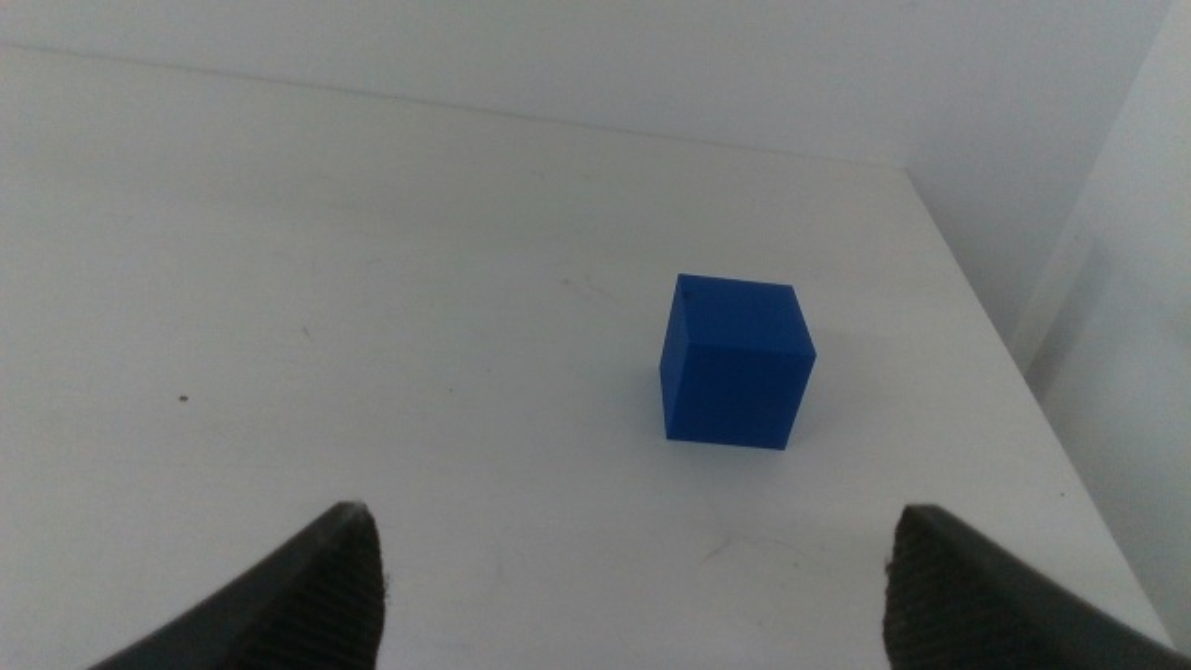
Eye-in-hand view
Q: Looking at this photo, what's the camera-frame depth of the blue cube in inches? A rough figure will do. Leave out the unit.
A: 13
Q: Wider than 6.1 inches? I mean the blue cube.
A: Nope.
